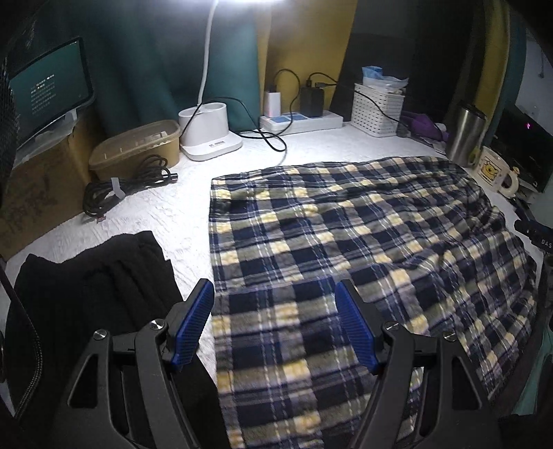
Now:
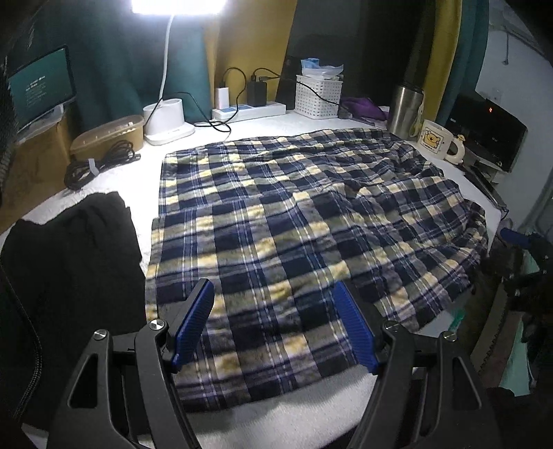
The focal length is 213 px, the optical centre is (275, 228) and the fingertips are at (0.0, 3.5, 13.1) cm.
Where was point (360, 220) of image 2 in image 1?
[451, 305]
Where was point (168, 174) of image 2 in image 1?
[219, 213]
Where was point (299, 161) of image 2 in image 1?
[377, 204]
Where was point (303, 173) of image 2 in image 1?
[384, 223]
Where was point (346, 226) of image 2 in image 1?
[442, 316]
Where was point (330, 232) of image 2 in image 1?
[429, 327]
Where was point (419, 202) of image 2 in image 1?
[491, 265]
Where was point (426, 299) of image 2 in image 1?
[485, 380]
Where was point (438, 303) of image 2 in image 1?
[493, 382]
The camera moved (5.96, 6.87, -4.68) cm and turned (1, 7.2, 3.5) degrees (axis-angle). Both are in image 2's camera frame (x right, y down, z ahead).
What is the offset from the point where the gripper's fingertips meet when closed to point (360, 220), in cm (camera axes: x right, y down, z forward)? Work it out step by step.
In image 1: (451, 305)
Lens distortion: too large to triangulate
Depth by eye ≈ 19.4 cm
Right of the camera ≈ 8.2 cm
Down from the camera ≈ -0.8 cm
From the fingertips = (right, down, depth) − fingertips = (8.2, -0.8, 19.4) − (0.0, 3.5, 13.1) = (8.2, -4.3, 6.3) cm
Between the fingers? no
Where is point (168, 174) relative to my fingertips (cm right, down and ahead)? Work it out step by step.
In image 1: (219, 213)
Lens distortion: too large to triangulate
Depth by eye ≈ 26.8 cm
Right of the camera ≈ -15.1 cm
Down from the camera ≈ -7.8 cm
From the fingertips = (right, down, depth) − fingertips = (-15.1, -7.8, 26.8) − (0.0, 3.5, 13.1) = (-15.1, -11.3, 13.7) cm
Between the fingers? no
